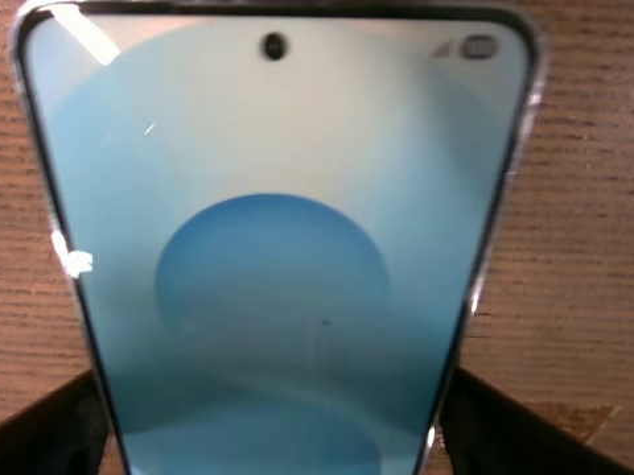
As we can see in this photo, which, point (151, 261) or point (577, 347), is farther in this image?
point (577, 347)

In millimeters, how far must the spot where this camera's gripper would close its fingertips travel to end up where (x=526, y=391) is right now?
59

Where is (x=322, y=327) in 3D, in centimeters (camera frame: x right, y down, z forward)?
(0.1, 1.6, 7.8)

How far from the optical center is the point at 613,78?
0.232 feet

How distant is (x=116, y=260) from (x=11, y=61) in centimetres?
3.5

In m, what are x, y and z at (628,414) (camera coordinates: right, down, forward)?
(0.075, 0.043, 0.110)

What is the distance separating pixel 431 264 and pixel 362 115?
28mm

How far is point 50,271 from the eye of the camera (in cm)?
7.9

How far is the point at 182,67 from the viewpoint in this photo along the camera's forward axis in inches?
2.23

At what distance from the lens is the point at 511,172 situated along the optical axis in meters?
0.07

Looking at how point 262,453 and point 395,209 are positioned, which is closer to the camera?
point 395,209

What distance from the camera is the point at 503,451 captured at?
72 millimetres

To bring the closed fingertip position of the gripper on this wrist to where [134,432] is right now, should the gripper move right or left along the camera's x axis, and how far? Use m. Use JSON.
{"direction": "left", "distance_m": 0.029}

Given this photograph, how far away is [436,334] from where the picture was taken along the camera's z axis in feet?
0.27

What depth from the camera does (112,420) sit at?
8.5 cm

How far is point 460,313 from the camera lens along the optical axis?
8.0 cm

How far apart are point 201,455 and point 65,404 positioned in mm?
34

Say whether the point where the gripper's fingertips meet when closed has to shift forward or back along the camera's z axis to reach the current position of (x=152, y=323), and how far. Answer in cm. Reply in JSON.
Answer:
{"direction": "back", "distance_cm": 2.1}

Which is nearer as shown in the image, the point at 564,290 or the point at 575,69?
the point at 575,69

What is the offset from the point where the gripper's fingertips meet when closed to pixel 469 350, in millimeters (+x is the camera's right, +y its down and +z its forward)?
(42, -9, 2)

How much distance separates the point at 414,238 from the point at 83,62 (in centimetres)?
5.5

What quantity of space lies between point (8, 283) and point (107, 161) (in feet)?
0.14

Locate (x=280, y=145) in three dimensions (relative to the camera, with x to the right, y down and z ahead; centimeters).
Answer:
(-0.5, -1.3, 6.3)

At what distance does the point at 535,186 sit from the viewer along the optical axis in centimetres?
7.8
